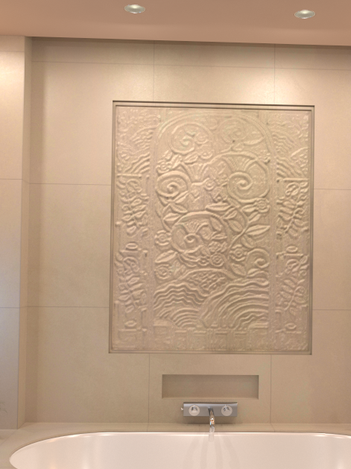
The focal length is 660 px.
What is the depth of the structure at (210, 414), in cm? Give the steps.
Edge pixels: (183, 414), (236, 415)
Physical span: about 27.2 cm
Span in pixels = sqrt((236 - 183)^2 + (415 - 414)^2) = 53 px
Distance from the camera = focal length * physical span / span in pixels = 660 * 27.2 / 53 = 338.7 cm
